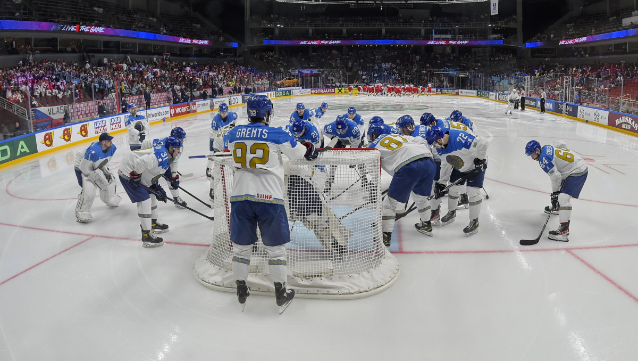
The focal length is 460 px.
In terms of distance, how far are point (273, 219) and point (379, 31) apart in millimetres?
51250

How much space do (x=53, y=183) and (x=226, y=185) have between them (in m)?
6.65

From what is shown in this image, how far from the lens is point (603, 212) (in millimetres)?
7527

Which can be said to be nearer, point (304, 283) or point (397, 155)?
point (304, 283)

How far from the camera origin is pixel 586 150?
13.2 m

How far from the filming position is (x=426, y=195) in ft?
20.4

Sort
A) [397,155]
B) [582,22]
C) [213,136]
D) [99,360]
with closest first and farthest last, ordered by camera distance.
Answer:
[99,360]
[397,155]
[213,136]
[582,22]

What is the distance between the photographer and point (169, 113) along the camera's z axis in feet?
73.9

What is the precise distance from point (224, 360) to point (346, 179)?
2.41 m

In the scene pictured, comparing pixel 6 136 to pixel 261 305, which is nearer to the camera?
pixel 261 305

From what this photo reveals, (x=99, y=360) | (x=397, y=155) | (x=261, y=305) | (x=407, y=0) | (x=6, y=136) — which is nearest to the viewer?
(x=99, y=360)

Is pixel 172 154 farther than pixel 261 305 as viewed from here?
Yes

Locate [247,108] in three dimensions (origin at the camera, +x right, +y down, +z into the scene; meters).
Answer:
(-0.68, -0.68, 4.32)

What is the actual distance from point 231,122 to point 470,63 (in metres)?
44.9

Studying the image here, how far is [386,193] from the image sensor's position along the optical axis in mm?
6812

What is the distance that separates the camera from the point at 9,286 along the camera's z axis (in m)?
5.16

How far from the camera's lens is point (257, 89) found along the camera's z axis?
3531 centimetres

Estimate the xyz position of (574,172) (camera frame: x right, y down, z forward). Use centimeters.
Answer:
(346, -11, 619)

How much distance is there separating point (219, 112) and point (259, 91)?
86.6ft

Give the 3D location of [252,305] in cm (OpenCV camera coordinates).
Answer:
(-67, 126, 458)

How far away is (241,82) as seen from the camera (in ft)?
115

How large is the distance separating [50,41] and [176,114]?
33.8 feet

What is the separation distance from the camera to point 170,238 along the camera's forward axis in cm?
656
